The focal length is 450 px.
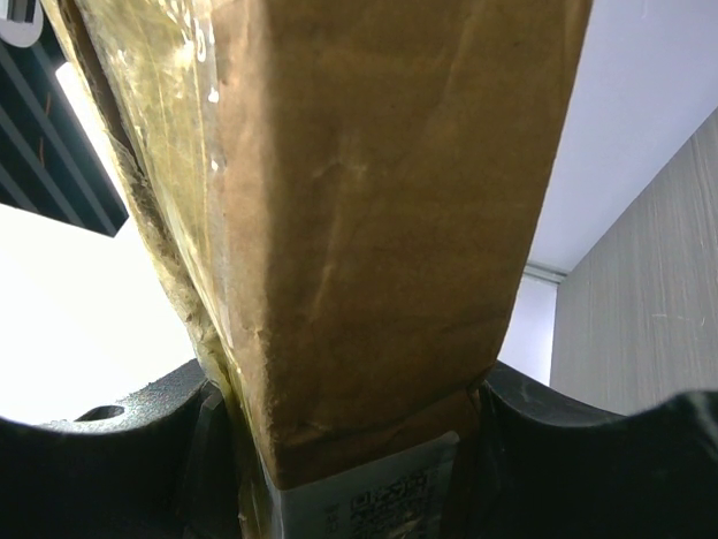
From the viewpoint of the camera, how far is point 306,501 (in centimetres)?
7.8

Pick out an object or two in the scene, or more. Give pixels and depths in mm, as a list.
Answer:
- box (359, 203): 64 mm

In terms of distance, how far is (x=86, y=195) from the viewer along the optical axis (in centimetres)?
215.7

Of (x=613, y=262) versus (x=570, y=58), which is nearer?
(x=570, y=58)

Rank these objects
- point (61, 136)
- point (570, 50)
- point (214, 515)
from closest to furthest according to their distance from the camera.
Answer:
point (570, 50), point (214, 515), point (61, 136)

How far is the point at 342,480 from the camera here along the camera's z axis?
0.261 feet

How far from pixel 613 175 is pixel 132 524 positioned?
0.810 meters

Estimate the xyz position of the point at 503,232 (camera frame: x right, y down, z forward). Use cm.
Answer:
(2.4, -0.6, 7.4)

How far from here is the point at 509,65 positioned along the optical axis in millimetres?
62

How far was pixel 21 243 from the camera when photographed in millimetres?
1010

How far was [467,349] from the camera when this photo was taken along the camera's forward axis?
82mm

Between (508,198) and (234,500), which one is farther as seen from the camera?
(234,500)

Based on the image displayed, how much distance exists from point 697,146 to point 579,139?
156 millimetres

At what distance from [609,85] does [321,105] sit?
2.277ft

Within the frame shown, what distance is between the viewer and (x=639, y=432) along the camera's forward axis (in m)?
0.041

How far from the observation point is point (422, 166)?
65 millimetres

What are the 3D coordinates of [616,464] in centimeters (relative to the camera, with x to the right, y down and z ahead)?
(2.7, 2.1, 4.7)

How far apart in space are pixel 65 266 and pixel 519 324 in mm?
977
